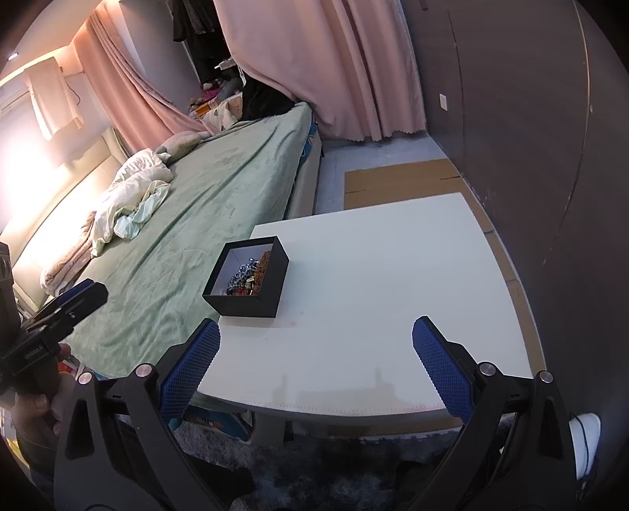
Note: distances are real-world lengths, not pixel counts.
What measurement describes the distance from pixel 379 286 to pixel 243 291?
0.665ft

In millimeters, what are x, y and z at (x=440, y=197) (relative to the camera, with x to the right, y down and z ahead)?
(237, -103, 407)

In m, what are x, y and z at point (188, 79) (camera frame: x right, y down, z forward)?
(-1.337, -1.823, 1.813)

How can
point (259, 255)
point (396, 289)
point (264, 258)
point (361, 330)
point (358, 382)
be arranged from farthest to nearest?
1. point (259, 255)
2. point (264, 258)
3. point (396, 289)
4. point (361, 330)
5. point (358, 382)

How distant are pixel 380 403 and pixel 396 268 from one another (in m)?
0.192

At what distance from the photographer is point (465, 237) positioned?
0.329 metres

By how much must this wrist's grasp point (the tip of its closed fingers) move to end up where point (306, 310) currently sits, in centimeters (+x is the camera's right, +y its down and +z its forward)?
(-1.4, 4.7, 21.0)

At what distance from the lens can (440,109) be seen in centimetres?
112.1

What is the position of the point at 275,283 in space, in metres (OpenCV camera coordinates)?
(-0.060, 0.047, 0.361)

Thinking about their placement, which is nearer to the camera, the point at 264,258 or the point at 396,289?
the point at 396,289

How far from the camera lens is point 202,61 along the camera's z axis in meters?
1.481

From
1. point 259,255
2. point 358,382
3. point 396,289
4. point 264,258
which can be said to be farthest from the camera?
point 259,255

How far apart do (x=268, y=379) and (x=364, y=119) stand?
168.6 centimetres

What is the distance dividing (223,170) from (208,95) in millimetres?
1899

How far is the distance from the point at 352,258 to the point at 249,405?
26.8 cm

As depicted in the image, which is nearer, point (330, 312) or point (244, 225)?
point (330, 312)

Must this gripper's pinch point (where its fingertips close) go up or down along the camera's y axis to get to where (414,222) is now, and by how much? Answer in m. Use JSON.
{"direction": "up", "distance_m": 0.087}

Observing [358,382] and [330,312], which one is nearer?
[358,382]

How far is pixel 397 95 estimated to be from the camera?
130.9 centimetres

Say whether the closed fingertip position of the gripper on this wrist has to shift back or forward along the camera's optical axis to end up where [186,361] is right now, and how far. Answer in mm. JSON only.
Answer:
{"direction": "back", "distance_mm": 55}

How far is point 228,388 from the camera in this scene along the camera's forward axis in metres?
0.277

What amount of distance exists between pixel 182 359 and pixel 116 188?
1.327m

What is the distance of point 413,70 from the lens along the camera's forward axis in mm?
1165

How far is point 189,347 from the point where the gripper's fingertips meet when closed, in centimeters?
7.0

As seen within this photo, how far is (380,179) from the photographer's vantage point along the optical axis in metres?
1.299

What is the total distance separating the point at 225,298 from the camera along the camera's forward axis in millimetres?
325

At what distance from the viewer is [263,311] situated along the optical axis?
335mm
